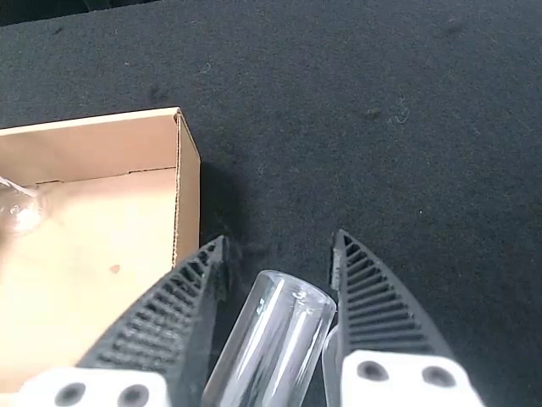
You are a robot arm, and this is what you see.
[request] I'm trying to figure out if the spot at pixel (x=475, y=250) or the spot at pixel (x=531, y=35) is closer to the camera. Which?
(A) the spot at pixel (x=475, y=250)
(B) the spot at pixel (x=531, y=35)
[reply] A
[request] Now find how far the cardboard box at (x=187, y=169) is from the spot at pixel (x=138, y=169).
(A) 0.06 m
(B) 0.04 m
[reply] A
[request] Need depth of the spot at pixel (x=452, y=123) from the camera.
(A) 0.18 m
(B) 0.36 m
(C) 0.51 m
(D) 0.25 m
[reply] D
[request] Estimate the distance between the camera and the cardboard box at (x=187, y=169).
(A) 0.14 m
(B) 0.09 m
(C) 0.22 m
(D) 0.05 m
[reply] C
